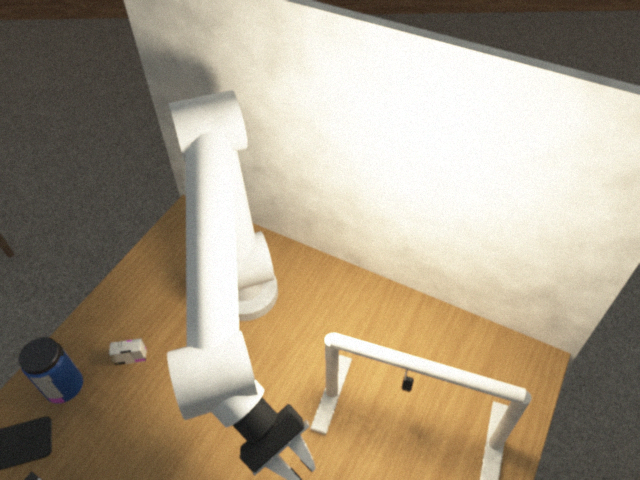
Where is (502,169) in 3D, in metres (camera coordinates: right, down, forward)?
(0.291, -0.112, 0.930)

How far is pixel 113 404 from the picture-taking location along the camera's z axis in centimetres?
111.6

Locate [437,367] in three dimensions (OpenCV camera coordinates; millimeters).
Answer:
(184, 200, 914)

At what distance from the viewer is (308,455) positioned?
0.902 m

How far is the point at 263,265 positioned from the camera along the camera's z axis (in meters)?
1.142

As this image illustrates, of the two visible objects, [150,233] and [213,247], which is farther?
[150,233]

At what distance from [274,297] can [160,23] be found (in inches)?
22.77

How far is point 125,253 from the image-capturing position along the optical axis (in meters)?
2.291

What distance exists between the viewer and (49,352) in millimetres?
1039

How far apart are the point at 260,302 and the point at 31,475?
51.5 centimetres

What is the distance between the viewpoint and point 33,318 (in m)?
2.107

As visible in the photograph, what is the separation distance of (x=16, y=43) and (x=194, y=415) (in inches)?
123.27

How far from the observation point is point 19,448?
41.58 inches

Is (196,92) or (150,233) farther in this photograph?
(150,233)

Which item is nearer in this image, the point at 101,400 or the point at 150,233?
the point at 101,400

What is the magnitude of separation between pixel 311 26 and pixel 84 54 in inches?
105.20

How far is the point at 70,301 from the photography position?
2.151 meters

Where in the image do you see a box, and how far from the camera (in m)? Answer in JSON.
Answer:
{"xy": [127, 351], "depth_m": 1.138}
